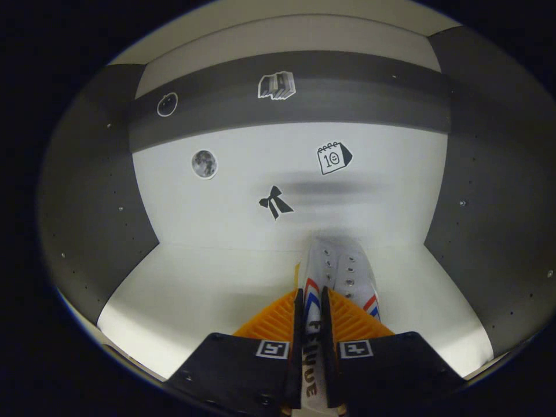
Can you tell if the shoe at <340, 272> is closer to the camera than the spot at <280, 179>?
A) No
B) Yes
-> B
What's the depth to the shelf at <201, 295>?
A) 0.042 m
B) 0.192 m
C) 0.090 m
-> B
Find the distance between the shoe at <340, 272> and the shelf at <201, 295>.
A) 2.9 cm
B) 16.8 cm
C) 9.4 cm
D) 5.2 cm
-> B
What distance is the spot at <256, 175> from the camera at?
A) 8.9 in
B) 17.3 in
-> A
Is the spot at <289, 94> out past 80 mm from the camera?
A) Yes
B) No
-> A
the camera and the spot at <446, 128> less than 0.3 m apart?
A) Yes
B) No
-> A
